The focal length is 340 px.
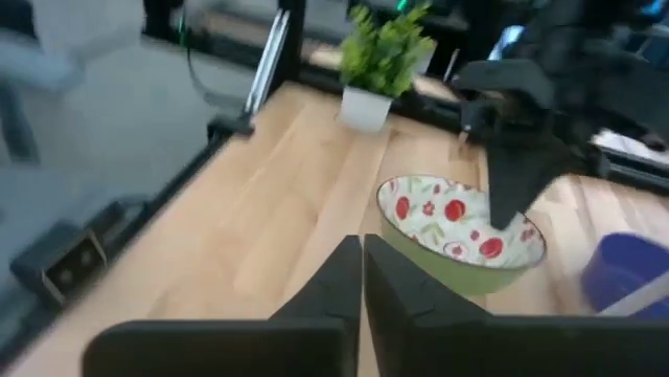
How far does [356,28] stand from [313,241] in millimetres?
267

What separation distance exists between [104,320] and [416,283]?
27.8 cm

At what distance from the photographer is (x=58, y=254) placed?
0.772ft

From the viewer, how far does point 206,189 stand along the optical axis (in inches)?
14.64

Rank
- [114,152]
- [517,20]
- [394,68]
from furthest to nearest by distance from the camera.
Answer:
[114,152], [517,20], [394,68]

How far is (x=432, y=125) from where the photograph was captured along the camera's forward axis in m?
0.546

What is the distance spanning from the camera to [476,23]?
2.518 ft

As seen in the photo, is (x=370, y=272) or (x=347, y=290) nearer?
(x=347, y=290)

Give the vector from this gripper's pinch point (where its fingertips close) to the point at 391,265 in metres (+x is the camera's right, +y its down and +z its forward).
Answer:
(0.004, 0.000, -0.027)

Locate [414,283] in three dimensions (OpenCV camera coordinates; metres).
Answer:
(0.018, 0.020, 0.072)

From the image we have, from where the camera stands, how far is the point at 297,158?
0.434 meters

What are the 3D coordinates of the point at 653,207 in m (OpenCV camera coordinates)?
(0.465, 0.026, 0.486)

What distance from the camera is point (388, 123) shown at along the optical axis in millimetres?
530

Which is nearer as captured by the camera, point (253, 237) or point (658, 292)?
point (658, 292)

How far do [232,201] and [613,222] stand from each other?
0.489 meters

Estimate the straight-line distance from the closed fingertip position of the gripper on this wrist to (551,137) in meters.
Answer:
0.207

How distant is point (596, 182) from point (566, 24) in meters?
0.366

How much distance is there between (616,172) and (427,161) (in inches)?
12.27

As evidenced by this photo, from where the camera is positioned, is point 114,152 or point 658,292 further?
point 114,152

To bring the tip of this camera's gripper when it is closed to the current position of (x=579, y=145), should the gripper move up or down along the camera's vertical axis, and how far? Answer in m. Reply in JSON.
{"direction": "up", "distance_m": 0.051}

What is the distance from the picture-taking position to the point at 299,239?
34.4 centimetres

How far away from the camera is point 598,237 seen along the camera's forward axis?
422 mm

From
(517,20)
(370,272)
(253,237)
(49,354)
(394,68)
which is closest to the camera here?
(370,272)

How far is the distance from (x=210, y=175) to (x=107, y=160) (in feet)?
4.238

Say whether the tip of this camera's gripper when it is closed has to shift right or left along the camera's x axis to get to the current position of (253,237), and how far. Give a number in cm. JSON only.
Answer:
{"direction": "left", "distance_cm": 8.8}

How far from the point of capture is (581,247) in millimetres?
403

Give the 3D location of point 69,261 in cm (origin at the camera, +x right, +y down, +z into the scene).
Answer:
(-19.0, 5.2, 24.4)
